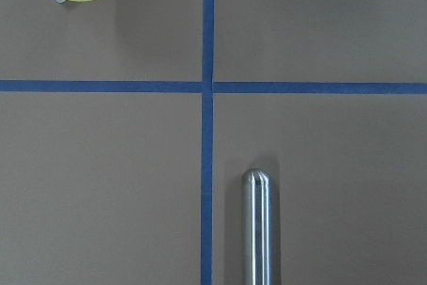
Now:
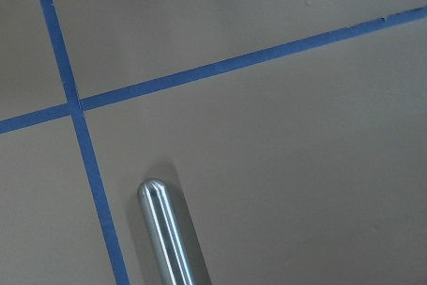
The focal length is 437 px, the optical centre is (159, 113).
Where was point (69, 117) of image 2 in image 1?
[200, 94]
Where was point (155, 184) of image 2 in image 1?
[261, 175]
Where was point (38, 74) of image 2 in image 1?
[184, 49]
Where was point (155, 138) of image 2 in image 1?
[269, 134]
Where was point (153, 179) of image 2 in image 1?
[260, 169]
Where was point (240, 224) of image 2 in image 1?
[321, 229]
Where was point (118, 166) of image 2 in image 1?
[230, 149]
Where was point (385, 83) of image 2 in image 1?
out of view
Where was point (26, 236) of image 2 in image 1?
[137, 185]
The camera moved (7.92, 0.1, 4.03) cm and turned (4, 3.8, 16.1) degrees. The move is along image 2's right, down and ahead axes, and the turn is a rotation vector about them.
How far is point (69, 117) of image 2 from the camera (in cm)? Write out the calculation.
Match in image 1: (200, 94)
Lens distortion: small
Without the rotation = (200, 94) rotated by (-4, -3.8, -16.1) degrees = (169, 118)
Shift in x = 169 - 69 = 100 px
Pixels from centre = 169 - 159 = 10 px
Depth = (focal length * move right - pixels from centre * move ahead) / shift = (437 * 7.92 - 10 * 4.03) / 100 = (3461.04 - 40.3) / 100 = 3420.74 / 100 = 34.2 cm
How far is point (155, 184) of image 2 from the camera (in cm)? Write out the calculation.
Match in image 1: (261, 175)
Lens distortion: small
Without the rotation = (261, 175) rotated by (-4, -3.8, -16.1) degrees = (249, 178)
Shift in x = 249 - 155 = 94 px
Pixels from centre = 249 - 159 = 90 px
Depth = (focal length * move right - pixels from centre * move ahead) / shift = (437 * 7.92 - 90 * 4.03) / 94 = (3461.04 - 362.7) / 94 = 3098.34 / 94 = 33.0 cm
